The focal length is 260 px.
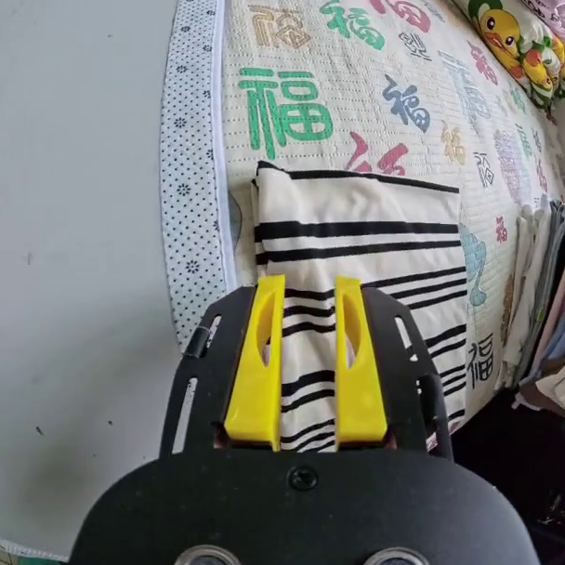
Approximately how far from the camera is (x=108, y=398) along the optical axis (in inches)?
6.43

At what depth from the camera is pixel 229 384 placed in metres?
0.08

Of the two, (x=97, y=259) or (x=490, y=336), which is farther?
(x=490, y=336)

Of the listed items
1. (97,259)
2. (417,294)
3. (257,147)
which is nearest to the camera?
(97,259)

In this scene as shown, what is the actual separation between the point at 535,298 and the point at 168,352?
1.861 ft

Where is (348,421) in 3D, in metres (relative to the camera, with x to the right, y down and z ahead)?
(0.017, 0.037, 0.063)

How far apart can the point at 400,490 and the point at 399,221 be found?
0.26 metres

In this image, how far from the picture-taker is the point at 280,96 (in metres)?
0.21

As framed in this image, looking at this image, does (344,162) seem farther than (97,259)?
Yes

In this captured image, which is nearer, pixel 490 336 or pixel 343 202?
pixel 343 202

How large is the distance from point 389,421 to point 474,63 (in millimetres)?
714

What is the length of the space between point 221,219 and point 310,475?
187 mm

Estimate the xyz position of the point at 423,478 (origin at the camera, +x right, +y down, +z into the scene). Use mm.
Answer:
(29, 44, 42)

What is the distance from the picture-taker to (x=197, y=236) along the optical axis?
0.20m

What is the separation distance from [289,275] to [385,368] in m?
0.15

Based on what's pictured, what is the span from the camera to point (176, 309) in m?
0.19

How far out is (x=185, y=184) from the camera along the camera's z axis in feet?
0.62

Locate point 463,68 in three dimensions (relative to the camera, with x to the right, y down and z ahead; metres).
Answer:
(0.345, -0.426, 0.323)

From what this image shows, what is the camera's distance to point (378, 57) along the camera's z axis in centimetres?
24.9

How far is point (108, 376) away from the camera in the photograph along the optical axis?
0.542 ft

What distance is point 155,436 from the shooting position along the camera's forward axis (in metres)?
0.17

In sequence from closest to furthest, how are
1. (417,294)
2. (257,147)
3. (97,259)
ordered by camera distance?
(97,259) → (257,147) → (417,294)

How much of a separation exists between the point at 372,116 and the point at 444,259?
0.20m
